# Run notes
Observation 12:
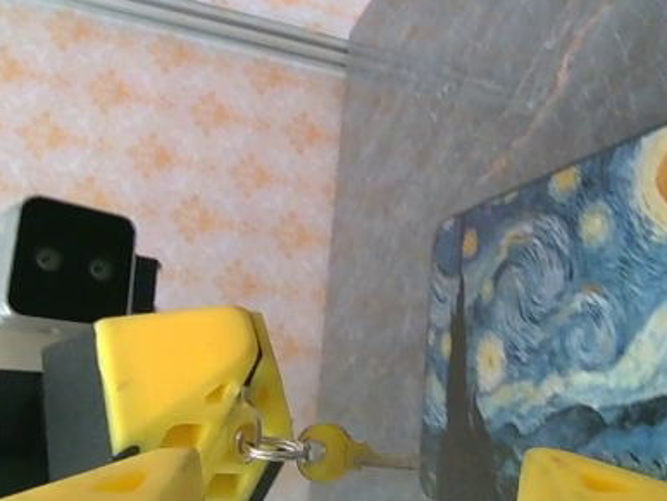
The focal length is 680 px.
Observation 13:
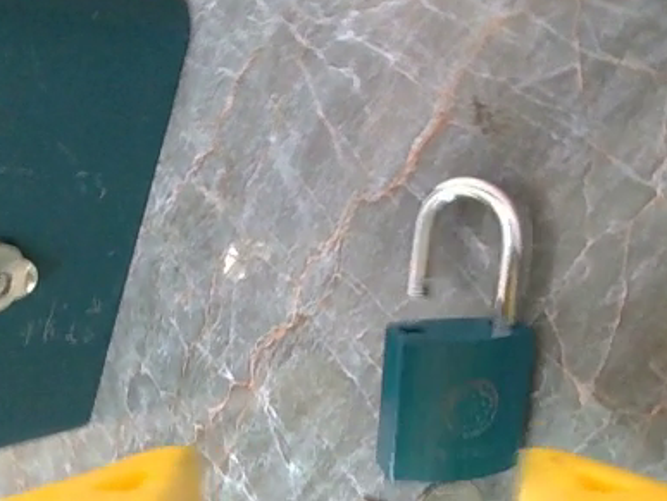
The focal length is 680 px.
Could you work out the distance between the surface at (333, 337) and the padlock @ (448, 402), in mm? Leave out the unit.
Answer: 44
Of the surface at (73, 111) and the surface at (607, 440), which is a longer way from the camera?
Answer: surface at (73, 111)
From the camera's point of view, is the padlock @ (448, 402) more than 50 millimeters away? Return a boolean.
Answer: True
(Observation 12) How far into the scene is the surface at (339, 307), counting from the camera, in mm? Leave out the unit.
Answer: 723
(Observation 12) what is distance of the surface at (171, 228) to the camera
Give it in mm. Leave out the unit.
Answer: 819
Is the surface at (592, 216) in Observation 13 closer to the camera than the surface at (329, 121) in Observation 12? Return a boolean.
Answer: True
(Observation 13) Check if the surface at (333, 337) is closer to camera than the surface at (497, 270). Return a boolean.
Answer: False
